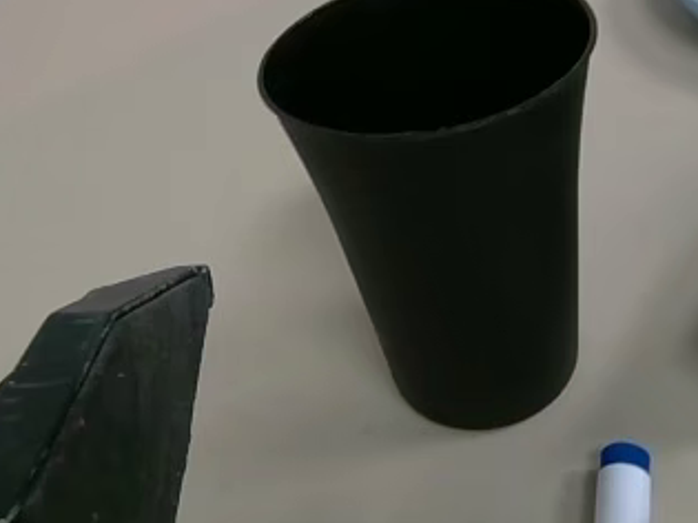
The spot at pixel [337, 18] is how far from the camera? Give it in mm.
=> About 223 millimeters.
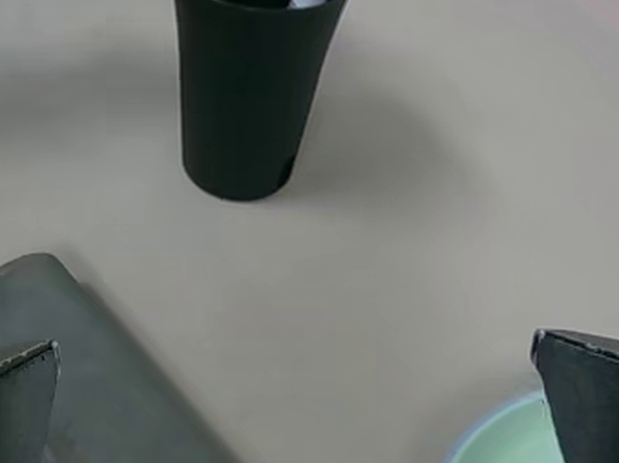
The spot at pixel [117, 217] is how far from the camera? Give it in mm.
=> About 344 millimeters.
